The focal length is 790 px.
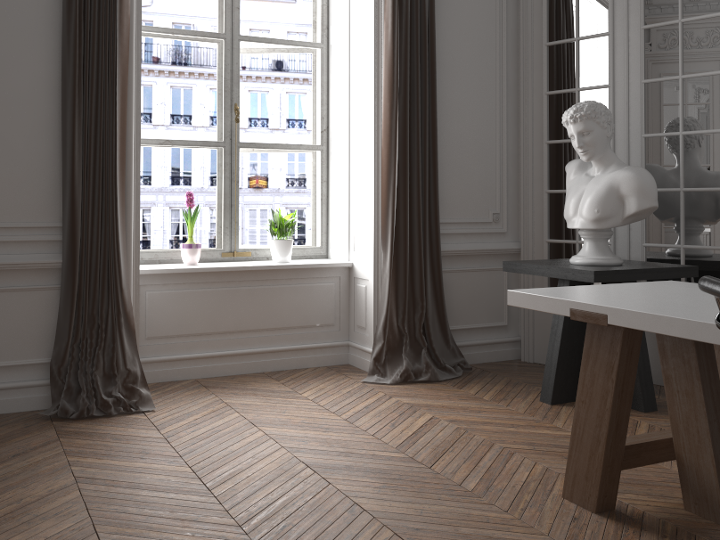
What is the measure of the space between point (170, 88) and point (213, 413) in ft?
15.3

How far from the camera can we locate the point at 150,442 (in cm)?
367

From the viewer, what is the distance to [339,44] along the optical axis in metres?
5.38

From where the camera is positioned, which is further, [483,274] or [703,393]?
[483,274]

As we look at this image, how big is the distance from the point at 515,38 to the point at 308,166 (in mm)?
3452

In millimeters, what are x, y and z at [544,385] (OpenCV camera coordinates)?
(1012, 628, 4441)

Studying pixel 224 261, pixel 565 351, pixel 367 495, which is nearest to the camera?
pixel 367 495

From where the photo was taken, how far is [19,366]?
4.18 metres

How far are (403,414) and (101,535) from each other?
184 cm

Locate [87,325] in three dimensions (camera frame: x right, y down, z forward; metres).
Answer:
(-1.44, 0.29, 4.21)

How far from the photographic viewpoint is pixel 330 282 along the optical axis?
5.34 metres

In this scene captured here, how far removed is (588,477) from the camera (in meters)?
2.90

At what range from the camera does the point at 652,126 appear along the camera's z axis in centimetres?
474

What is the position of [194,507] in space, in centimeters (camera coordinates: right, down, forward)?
(-59, 84, 292)

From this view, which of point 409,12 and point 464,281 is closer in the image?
point 409,12

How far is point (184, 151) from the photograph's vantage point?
8.01 meters

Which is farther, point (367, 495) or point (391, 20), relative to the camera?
point (391, 20)

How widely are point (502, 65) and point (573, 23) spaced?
1.87ft

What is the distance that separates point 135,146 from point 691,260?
3.26 metres

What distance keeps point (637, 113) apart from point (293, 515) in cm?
330

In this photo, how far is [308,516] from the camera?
2843 millimetres

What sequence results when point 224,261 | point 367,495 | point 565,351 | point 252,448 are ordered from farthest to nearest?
point 224,261 → point 565,351 → point 252,448 → point 367,495

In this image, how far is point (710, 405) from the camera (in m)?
2.82
